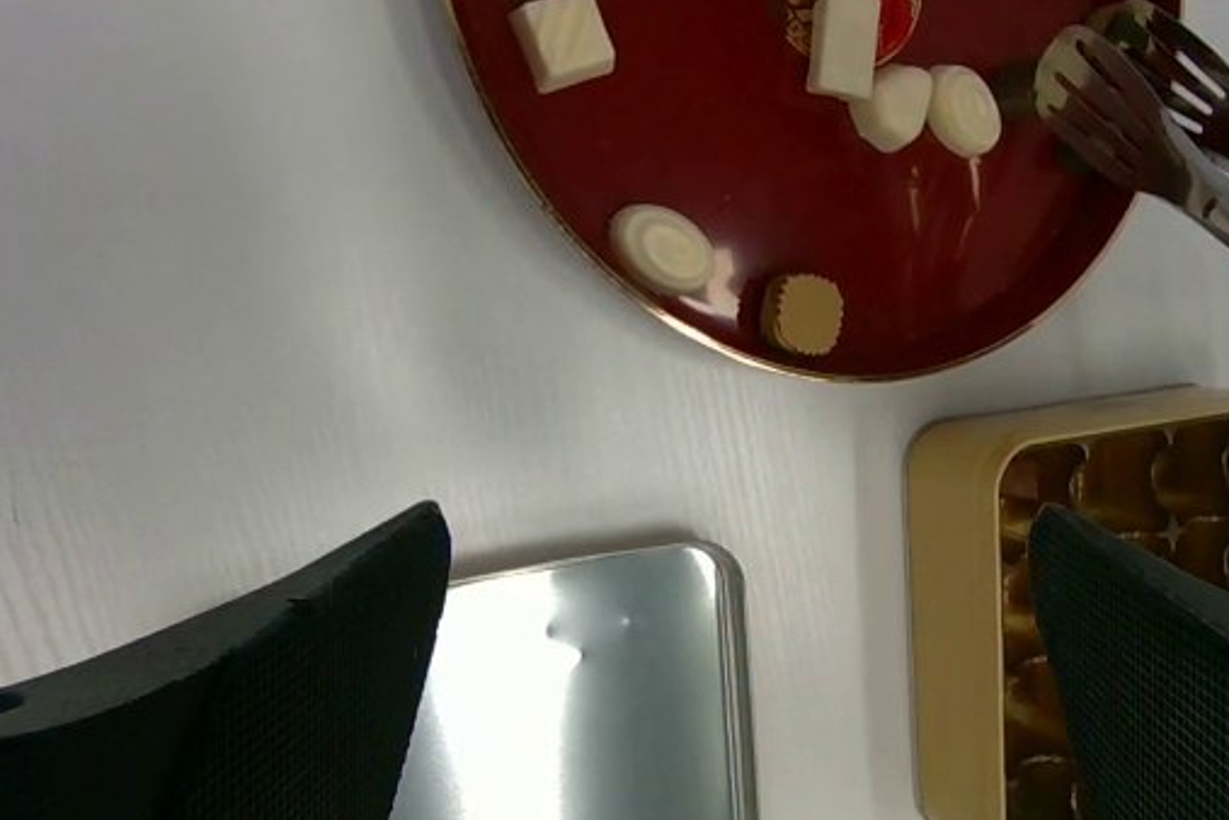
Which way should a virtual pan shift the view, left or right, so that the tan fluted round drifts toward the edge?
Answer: left
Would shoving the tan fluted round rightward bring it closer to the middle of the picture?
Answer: no
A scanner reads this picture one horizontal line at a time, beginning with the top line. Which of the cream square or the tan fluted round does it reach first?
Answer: the cream square
